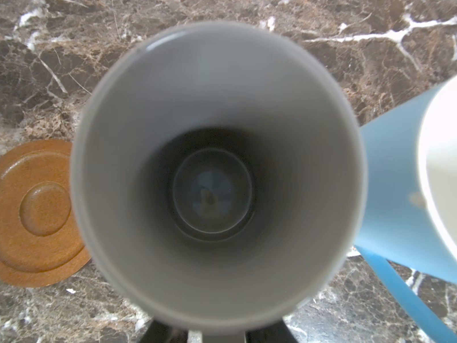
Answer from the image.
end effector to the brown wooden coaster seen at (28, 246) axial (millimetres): 52
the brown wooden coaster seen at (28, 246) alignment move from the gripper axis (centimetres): left: 15 and down: 3
